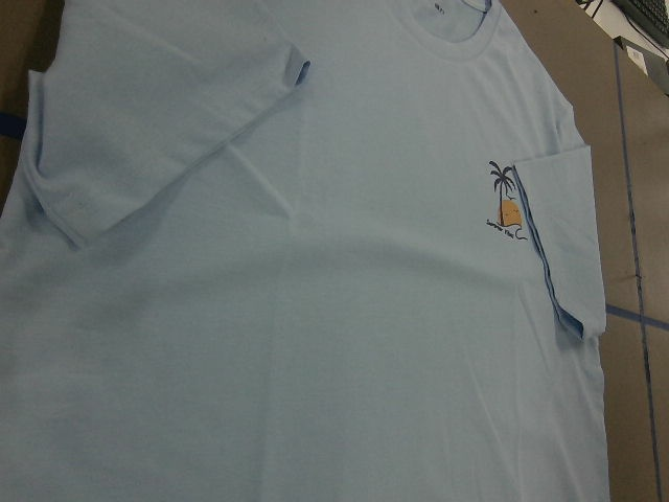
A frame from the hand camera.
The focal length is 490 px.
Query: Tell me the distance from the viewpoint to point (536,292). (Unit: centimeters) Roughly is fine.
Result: Estimated at 45 cm.
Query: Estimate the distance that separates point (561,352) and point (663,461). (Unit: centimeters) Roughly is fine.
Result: Straight line: 24 cm.
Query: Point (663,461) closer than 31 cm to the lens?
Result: No
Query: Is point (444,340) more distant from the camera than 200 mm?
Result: Yes
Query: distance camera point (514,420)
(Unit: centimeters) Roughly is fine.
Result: That's 39 cm.
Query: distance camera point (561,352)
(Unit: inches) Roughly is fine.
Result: 18 in.
